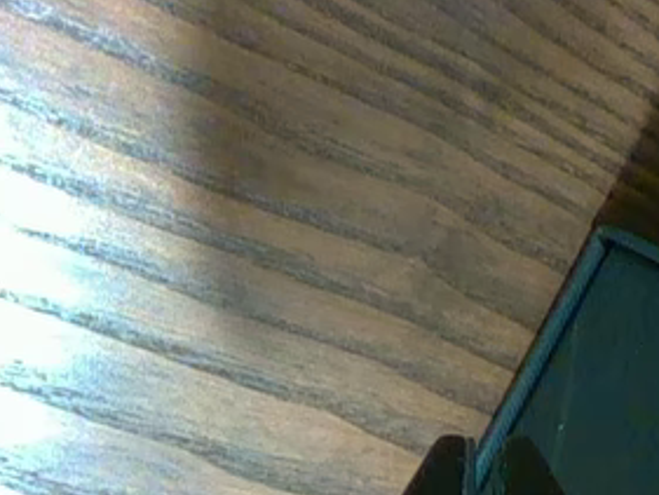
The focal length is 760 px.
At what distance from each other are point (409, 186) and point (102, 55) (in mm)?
53

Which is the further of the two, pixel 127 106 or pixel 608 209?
pixel 608 209

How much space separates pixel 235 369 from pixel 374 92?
0.054 m

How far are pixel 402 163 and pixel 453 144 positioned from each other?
0.40 inches

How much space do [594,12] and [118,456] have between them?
0.115 m

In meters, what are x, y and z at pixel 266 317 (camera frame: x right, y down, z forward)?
(-0.010, 0.012, 0.139)

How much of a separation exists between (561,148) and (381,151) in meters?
0.035

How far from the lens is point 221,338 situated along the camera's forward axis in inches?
5.44

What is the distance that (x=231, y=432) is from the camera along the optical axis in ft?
0.473

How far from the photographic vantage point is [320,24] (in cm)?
12.5

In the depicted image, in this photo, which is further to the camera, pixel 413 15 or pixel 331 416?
pixel 331 416

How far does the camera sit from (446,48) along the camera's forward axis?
0.130 m

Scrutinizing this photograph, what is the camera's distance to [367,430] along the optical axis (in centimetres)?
15.0

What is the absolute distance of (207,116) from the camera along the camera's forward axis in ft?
0.414

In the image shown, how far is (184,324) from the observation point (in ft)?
0.447

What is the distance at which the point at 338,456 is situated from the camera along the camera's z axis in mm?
150

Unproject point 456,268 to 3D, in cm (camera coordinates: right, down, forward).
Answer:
(2.4, 0.4, 14.3)

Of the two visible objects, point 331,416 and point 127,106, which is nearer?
point 127,106

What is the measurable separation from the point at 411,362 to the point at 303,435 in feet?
0.078

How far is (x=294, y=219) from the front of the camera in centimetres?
13.4

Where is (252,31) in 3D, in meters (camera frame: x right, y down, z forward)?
(-0.012, -0.034, 0.123)
